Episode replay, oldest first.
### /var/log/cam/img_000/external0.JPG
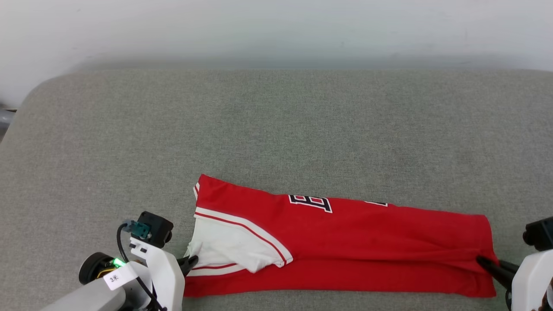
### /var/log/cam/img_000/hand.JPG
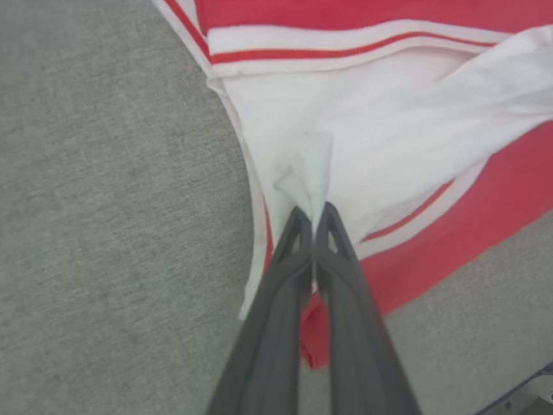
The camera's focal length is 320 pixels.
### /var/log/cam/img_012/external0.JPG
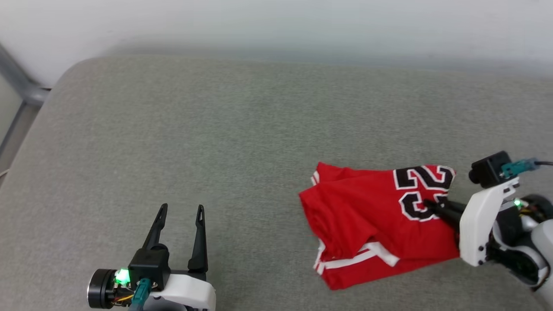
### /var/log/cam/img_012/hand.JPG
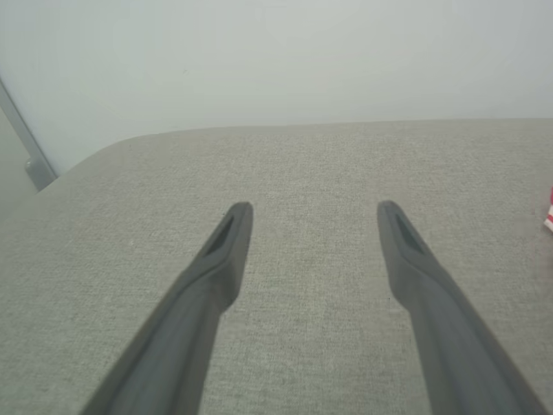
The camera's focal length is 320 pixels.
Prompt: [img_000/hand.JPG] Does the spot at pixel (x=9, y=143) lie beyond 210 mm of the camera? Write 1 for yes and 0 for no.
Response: 0

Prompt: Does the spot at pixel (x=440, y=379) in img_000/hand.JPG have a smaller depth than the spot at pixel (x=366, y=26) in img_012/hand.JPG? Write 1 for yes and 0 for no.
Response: 1

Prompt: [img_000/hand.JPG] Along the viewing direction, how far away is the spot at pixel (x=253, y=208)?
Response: roughly 139 mm

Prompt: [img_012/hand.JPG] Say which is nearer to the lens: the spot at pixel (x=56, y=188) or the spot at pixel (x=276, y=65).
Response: the spot at pixel (x=56, y=188)

